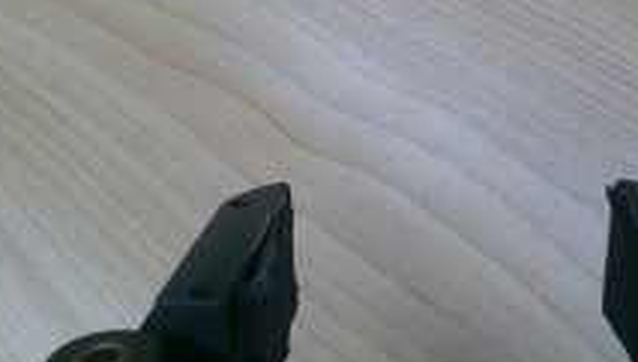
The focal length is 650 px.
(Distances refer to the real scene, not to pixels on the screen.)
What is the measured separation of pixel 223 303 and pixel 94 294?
0.361ft

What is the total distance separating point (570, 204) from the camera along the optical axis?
15.5 cm

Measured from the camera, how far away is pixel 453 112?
0.563 feet

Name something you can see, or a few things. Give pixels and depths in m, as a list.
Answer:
- wooden tabletop (438, 7): 0.187 m

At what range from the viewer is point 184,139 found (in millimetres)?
185

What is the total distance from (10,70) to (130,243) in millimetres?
74

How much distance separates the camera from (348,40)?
18.8 centimetres

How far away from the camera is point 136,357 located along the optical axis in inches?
2.70

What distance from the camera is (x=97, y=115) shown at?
0.194 meters

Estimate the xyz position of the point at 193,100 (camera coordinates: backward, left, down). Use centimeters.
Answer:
(-18.9, 3.5, -2.3)

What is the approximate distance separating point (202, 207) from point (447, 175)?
6.5cm

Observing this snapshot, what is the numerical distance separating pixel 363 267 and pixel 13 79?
123 millimetres

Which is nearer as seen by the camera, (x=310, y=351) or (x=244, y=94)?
(x=310, y=351)

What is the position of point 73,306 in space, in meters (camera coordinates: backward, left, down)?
(-0.170, 0.060, 0.031)

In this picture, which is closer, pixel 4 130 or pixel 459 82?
pixel 459 82

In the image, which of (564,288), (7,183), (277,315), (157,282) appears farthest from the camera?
(7,183)

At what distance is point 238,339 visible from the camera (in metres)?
0.073

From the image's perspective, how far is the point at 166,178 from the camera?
0.592ft
